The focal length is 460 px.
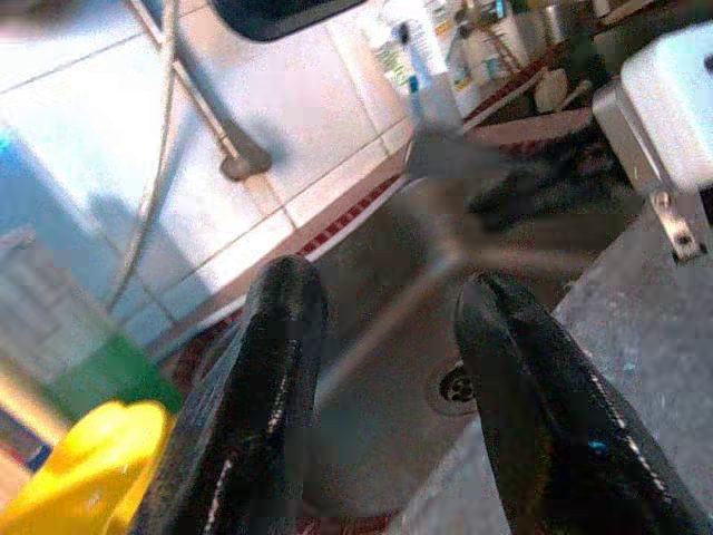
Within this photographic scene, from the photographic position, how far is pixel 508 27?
703 mm

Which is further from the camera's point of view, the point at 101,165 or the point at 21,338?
the point at 101,165

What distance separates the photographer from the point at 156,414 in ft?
0.814

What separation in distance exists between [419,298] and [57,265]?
40.7cm

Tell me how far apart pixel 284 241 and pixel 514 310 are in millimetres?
519

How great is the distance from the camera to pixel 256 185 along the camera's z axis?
1.829 feet

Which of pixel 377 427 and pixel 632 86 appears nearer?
pixel 632 86

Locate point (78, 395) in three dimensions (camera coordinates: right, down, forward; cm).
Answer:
(-19.1, 8.8, 30.1)

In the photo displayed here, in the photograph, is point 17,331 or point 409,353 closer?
point 17,331

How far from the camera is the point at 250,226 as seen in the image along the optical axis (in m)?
0.557

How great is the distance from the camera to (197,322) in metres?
0.487

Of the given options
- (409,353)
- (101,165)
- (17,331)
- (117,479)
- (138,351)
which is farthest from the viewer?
(409,353)

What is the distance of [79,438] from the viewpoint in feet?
0.881

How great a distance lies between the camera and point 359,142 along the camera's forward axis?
2.114 ft

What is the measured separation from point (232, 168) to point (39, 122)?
185 mm

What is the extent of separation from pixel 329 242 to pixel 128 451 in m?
0.316

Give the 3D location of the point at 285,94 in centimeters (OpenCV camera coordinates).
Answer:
(-9.5, -21.7, 57.1)

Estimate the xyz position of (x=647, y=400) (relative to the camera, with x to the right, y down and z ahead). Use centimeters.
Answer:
(10.8, 5.1, 16.8)

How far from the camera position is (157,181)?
18.98 inches

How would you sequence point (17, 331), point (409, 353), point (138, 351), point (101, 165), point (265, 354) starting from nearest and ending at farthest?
point (265, 354) < point (17, 331) < point (138, 351) < point (101, 165) < point (409, 353)

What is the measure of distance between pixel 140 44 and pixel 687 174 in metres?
0.512

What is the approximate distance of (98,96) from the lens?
453mm

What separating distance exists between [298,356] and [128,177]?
1.568ft
